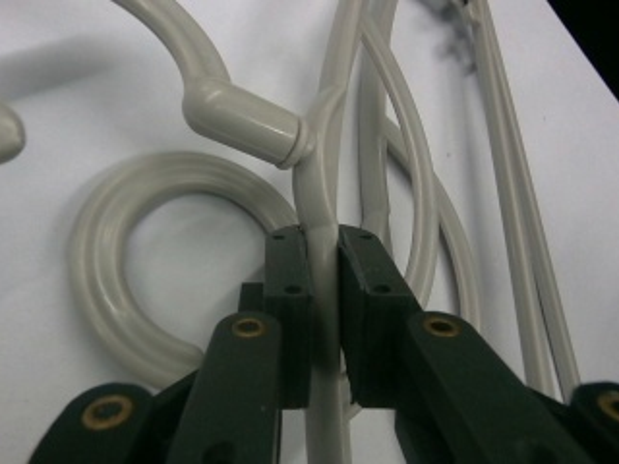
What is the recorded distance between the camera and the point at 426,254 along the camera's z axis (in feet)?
0.49

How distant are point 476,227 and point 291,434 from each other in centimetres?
12.7

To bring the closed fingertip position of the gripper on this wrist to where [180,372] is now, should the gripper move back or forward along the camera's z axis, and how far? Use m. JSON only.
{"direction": "back", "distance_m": 0.032}

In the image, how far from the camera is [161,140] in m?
0.12

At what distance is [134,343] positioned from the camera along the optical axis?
0.09 m

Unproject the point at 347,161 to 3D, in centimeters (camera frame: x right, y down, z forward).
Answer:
(1.2, -2.4, 14.3)

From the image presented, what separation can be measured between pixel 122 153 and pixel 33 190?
0.079 ft

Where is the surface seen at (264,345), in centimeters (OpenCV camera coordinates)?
(-0.7, 1.8, 6.6)

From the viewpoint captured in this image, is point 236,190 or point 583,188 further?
point 583,188

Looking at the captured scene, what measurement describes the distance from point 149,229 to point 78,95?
4.1cm

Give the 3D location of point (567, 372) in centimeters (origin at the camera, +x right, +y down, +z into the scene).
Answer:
(10.5, 5.7, 17.7)

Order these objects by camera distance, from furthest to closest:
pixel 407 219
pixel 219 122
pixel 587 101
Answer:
pixel 587 101 → pixel 407 219 → pixel 219 122

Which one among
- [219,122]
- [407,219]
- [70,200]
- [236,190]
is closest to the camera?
[219,122]

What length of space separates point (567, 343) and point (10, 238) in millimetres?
202

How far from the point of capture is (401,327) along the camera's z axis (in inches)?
2.92

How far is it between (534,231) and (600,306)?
6.3cm

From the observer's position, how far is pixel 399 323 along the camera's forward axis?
0.246 ft

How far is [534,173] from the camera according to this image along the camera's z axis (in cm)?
22.3

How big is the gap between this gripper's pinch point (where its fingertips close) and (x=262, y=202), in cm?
2.6

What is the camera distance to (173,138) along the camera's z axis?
12.1cm

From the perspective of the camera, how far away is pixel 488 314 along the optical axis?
0.559ft

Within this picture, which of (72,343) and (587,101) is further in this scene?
(587,101)

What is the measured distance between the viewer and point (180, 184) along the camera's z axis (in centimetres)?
11.2

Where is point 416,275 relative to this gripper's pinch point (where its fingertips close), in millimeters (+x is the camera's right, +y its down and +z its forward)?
(33, 7, 28)

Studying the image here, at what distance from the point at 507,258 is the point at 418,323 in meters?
0.14

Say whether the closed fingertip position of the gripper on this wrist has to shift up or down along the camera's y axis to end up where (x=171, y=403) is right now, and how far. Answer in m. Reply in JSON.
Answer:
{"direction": "down", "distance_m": 0.018}
